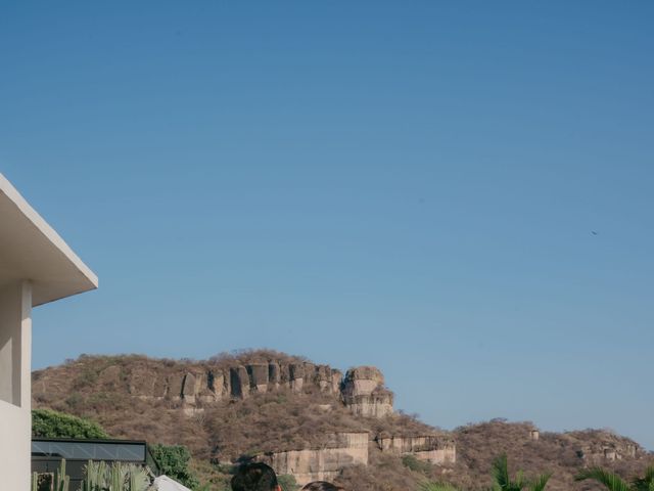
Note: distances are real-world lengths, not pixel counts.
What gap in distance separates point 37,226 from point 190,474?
48681mm

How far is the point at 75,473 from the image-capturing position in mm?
27250

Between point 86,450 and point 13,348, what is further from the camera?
point 86,450

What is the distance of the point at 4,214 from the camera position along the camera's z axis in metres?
8.89

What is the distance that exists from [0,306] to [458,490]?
5170 millimetres

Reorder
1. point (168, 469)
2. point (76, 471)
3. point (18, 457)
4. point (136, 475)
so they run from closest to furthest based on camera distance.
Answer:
point (18, 457), point (136, 475), point (76, 471), point (168, 469)

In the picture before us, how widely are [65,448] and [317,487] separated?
83.9 ft

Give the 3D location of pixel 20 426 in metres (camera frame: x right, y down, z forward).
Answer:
(-2.71, 1.60, 9.80)

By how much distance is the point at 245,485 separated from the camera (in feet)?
14.7

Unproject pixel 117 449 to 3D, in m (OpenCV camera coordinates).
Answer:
(-5.60, 5.44, 29.45)

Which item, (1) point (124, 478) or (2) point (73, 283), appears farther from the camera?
(1) point (124, 478)

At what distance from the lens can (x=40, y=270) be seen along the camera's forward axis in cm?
1061

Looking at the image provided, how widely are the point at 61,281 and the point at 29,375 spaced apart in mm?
1139

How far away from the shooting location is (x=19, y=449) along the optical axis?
383 inches

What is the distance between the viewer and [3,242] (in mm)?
9570

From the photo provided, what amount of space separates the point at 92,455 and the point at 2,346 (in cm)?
1883

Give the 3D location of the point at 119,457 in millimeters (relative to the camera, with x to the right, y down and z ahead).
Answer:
(-5493, 5601, 29172)

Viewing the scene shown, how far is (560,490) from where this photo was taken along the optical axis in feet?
257

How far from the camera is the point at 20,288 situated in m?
10.8

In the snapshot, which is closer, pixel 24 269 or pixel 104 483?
pixel 24 269

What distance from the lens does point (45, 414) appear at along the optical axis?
53.7m

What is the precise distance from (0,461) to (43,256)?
6.64ft

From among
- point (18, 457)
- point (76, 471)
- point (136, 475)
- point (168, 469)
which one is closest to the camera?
point (18, 457)
